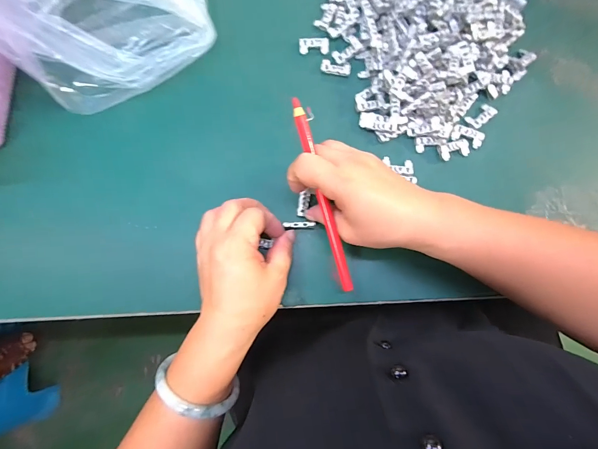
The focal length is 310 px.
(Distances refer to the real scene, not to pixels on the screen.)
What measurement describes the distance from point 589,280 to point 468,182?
0.130 meters

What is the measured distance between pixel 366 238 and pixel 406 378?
102mm

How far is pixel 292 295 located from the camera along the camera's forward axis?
293 mm

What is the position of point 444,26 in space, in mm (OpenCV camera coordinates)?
(140, -190, 295)

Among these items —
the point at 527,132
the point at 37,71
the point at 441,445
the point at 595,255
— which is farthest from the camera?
the point at 527,132

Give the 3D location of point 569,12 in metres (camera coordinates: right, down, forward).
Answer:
(0.296, -0.232, 0.334)

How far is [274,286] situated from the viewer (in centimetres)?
24.6

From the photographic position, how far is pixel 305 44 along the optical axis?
329 millimetres

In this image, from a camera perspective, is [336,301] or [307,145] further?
[336,301]

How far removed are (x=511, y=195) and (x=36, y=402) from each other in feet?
4.111

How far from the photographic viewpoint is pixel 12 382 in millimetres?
798

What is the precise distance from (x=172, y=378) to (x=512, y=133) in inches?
15.29

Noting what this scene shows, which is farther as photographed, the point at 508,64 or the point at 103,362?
the point at 103,362

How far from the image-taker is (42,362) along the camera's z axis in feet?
2.884

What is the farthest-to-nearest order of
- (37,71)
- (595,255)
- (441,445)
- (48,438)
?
(48,438)
(37,71)
(595,255)
(441,445)

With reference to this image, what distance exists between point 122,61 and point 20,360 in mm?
898

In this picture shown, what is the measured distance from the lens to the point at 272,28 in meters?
0.337

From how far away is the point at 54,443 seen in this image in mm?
972

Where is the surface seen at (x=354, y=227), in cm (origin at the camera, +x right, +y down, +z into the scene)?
(4.4, 0.3, 24.2)

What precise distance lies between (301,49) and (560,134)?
280mm

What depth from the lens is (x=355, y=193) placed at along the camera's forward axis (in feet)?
0.737

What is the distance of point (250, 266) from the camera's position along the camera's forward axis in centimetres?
23.5

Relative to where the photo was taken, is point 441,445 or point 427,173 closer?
point 441,445
